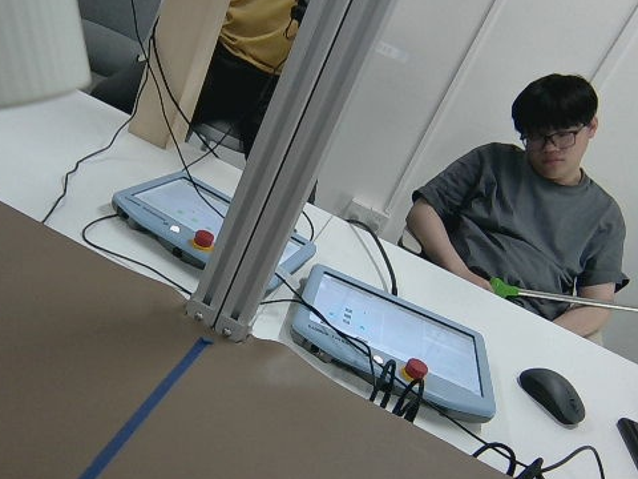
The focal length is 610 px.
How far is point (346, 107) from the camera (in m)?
0.516
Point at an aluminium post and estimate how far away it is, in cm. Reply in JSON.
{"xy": [283, 156], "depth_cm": 53.9}
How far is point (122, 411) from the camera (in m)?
0.496
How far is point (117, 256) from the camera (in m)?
0.881
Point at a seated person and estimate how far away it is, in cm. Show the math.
Pixel: (536, 224)
Endpoints: (414, 192), (601, 187)
Size in the image = √((601 - 414)² + (192 - 187)²) = 187 px
Physical size ≈ 50.3 cm
Depth = focal length × physical size / size in the image = 610 × 50.3 / 187 = 164.1 cm
